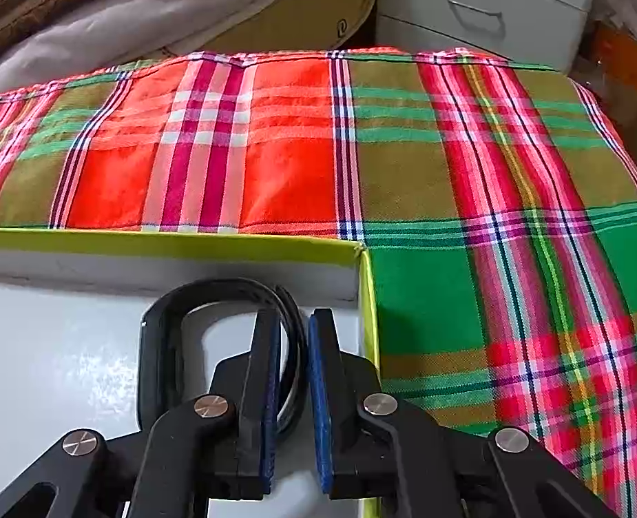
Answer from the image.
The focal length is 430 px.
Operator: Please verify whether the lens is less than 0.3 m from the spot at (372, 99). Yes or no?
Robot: Yes.
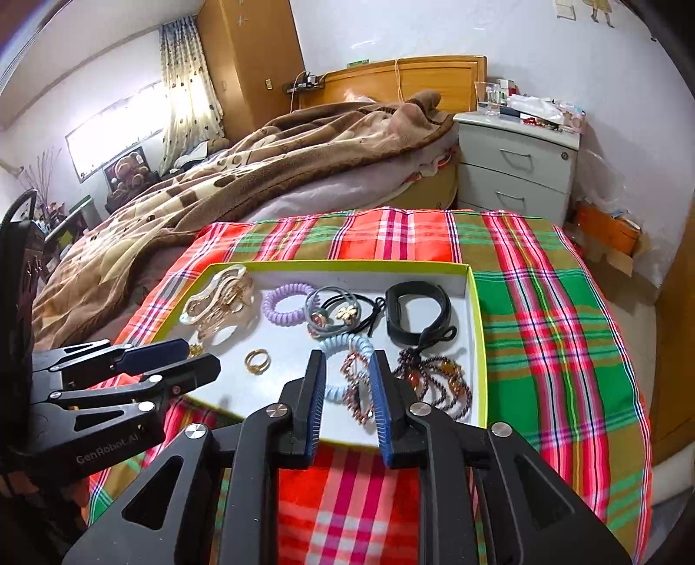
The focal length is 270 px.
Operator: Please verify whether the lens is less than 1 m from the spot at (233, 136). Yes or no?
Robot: No.
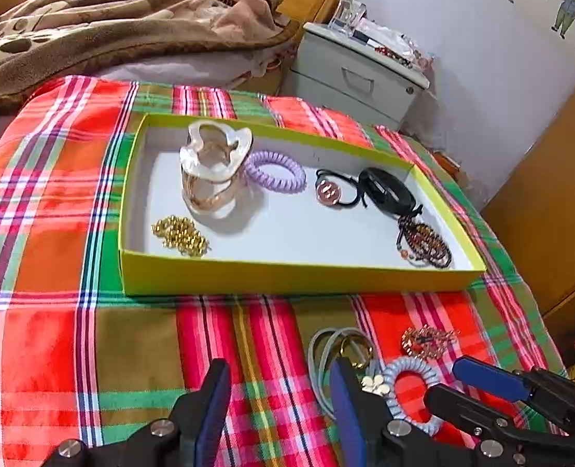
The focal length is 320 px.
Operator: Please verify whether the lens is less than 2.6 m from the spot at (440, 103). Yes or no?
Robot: Yes.
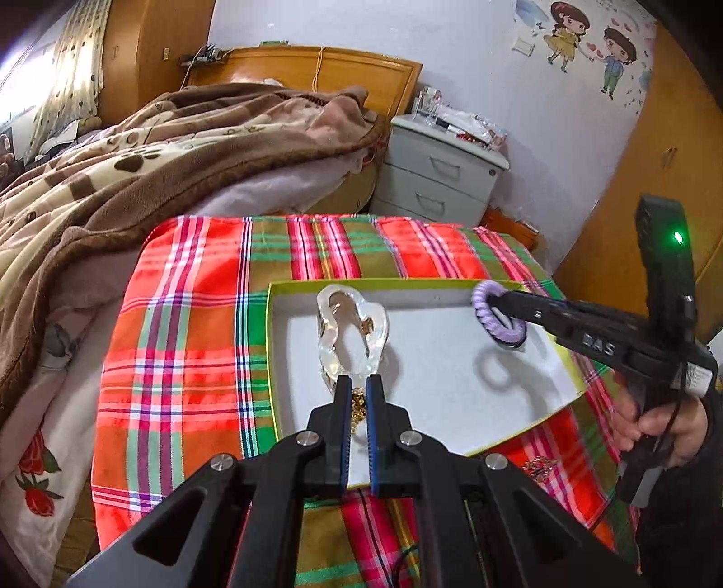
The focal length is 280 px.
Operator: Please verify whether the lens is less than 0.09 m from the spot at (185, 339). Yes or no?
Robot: No.
